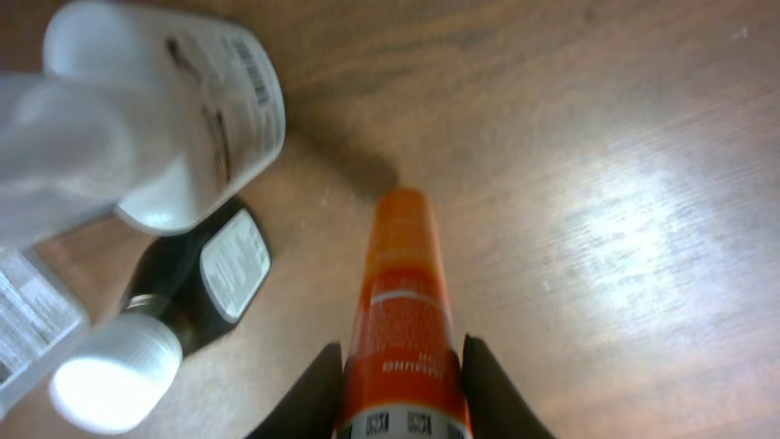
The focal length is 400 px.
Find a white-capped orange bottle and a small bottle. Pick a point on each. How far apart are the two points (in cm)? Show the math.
White-capped orange bottle: pixel (405, 401), depth ≈ 6.9 cm
Small bottle: pixel (201, 272), depth ≈ 15.6 cm
Gap in the image plane ≈ 7.7 cm
Depth gap = 15.6 - 6.9 = 8.7 cm
Straight-line distance = √(gap in the image plane² + depth gap²) = √(7.7² + 8.7²) = 11.6 cm
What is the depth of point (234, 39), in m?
0.15
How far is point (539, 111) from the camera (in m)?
0.18
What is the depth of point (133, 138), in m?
0.09
